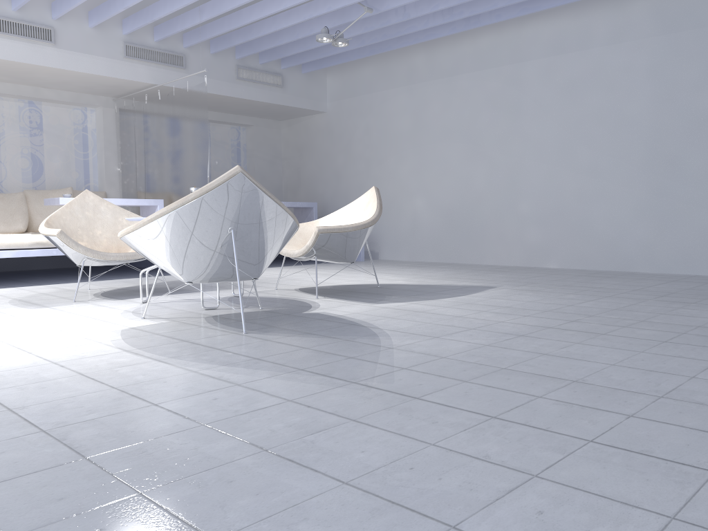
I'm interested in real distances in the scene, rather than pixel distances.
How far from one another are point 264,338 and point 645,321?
6.05 ft

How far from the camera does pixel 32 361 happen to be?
88.9 inches

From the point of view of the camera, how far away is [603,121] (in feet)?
19.2

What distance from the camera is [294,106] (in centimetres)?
805

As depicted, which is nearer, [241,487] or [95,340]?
[241,487]

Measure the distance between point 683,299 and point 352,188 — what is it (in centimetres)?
505

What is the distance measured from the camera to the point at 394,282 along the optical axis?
498cm

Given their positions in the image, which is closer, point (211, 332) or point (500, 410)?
point (500, 410)

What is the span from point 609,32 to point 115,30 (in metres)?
4.89

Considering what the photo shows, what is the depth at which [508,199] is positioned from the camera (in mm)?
6597

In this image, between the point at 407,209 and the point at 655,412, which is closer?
the point at 655,412

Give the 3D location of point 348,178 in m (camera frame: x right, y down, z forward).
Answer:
(-0.07, -1.18, 8.25)

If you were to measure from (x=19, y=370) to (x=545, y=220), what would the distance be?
530cm

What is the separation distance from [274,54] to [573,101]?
11.6 feet

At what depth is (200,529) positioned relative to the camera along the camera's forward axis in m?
1.01

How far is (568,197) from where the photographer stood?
612cm

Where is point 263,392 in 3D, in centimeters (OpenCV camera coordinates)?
(-27, 38, 181)

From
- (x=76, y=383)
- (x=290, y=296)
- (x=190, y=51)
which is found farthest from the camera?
(x=190, y=51)

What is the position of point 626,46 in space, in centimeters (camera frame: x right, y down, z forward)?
(251, -202, 566)

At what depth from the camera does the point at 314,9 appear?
585cm

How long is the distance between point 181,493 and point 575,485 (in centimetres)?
74

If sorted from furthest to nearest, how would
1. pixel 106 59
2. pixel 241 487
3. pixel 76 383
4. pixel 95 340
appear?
pixel 106 59 → pixel 95 340 → pixel 76 383 → pixel 241 487

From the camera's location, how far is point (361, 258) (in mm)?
7601
